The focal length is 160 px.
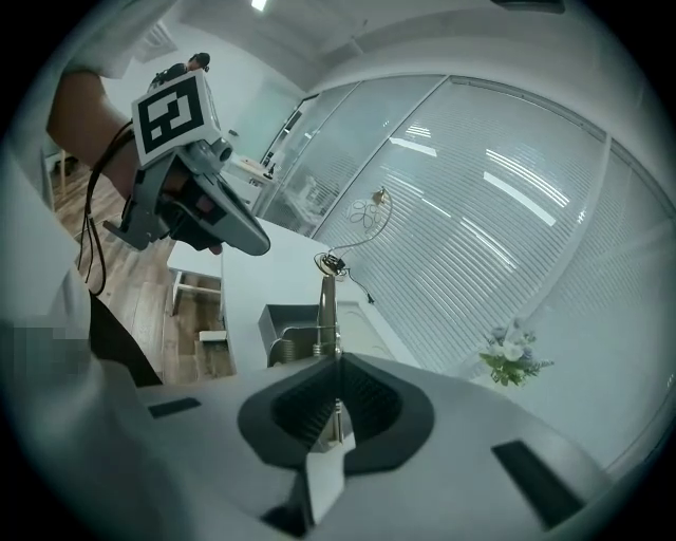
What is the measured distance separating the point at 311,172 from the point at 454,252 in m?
1.370

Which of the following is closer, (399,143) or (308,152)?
(399,143)

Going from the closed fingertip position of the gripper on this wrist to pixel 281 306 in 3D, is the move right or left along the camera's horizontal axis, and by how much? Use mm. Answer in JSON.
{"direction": "left", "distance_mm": 107}

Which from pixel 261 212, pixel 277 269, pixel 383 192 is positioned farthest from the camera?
pixel 261 212

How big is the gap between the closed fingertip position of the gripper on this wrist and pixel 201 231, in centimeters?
16.8

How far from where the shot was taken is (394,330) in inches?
26.31

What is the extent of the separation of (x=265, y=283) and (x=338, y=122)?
5.687 feet

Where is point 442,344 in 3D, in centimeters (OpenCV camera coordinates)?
(40.2, 29.0, 53.3)

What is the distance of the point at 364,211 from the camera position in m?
0.538

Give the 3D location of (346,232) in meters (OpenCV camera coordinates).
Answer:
(0.044, -0.228, 0.938)

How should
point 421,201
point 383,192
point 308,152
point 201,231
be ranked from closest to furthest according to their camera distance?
point 201,231 < point 383,192 < point 421,201 < point 308,152

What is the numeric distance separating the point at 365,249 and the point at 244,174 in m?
1.851

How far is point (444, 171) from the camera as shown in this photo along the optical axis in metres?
0.609

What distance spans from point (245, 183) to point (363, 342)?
3.636 ft

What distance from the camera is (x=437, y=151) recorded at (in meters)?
0.632

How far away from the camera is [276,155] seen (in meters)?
1.627

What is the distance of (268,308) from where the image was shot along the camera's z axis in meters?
0.279

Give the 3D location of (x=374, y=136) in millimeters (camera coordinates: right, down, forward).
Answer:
(243, -938, 909)

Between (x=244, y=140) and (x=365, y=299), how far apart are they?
372.6 centimetres

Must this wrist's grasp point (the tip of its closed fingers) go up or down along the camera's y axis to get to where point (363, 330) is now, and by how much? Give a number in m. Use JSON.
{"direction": "down", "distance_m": 0.088}

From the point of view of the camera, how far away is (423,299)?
0.617 meters

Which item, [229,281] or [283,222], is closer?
[229,281]

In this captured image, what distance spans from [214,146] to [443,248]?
738 mm

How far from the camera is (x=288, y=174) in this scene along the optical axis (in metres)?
1.659

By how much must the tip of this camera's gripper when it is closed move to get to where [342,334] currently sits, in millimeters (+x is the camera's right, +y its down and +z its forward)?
(13, 75, 203)

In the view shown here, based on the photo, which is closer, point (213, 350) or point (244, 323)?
point (244, 323)

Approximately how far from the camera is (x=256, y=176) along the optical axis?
1.648 m
